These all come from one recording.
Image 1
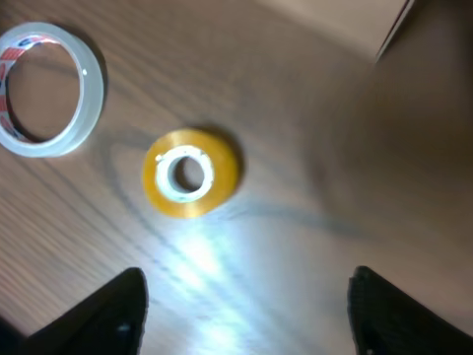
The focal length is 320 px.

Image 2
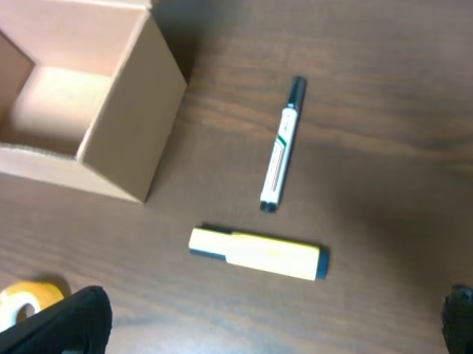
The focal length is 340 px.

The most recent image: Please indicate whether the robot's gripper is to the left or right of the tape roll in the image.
right
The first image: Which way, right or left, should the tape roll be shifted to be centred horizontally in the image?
right
